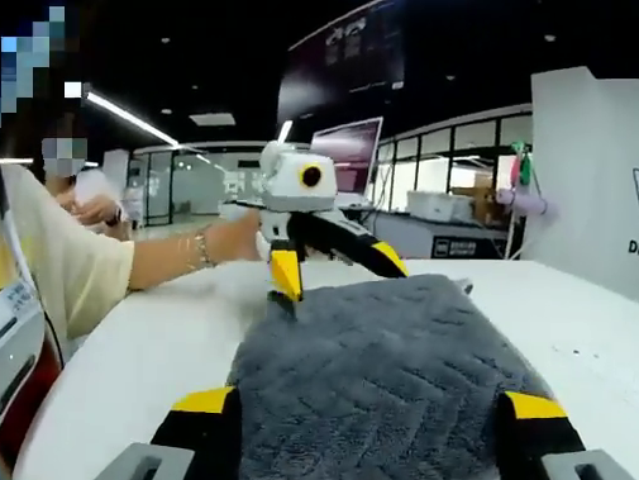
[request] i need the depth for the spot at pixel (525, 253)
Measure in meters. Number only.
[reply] 2.080
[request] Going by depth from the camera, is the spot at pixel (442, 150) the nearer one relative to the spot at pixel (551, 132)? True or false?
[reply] False.
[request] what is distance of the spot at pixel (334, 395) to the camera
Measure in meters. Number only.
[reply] 0.116
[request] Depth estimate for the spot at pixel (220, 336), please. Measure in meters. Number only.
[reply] 0.273
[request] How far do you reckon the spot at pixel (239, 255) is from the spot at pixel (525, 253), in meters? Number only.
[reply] 2.745
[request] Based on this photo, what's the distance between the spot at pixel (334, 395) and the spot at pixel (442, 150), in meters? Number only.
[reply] 5.066
